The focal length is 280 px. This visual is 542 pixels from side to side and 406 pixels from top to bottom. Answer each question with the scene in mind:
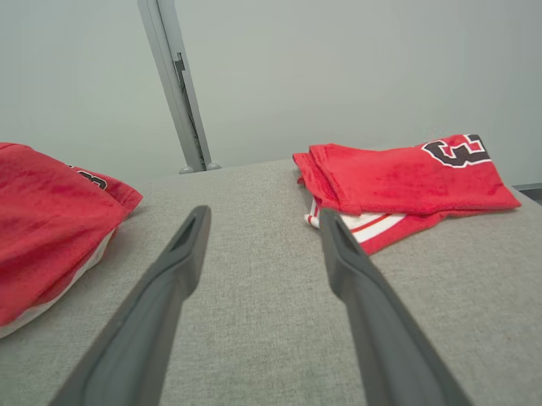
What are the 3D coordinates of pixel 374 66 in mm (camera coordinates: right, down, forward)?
(224, -298, 592)

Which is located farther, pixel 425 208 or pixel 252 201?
pixel 252 201

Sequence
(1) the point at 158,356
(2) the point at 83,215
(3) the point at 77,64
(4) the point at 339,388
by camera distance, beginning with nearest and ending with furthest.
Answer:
(1) the point at 158,356, (4) the point at 339,388, (2) the point at 83,215, (3) the point at 77,64

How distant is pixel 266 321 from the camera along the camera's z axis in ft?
0.617

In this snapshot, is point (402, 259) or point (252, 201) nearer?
point (402, 259)

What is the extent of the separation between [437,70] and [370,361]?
722 mm

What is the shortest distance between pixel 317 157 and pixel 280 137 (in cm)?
36.1

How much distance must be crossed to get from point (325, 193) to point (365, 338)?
20.3 cm

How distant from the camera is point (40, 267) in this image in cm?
18.7

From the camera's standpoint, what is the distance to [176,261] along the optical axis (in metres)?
0.077

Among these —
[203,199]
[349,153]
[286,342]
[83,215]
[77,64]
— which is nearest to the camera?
[286,342]

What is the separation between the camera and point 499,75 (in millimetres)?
610

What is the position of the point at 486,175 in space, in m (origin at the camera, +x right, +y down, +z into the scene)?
(0.222, -0.028, 0.279)

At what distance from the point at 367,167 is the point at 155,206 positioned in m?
0.247

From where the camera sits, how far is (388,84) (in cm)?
61.4

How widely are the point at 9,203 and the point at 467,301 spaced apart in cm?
33.6

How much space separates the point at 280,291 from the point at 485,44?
2.349 feet

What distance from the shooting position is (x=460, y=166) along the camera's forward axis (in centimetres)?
28.9

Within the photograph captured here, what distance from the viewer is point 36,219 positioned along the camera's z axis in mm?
195

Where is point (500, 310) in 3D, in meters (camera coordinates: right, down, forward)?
(0.154, 0.072, 0.181)

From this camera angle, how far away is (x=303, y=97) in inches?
24.43

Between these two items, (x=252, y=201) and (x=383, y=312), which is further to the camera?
(x=252, y=201)

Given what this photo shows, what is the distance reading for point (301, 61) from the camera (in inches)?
22.81
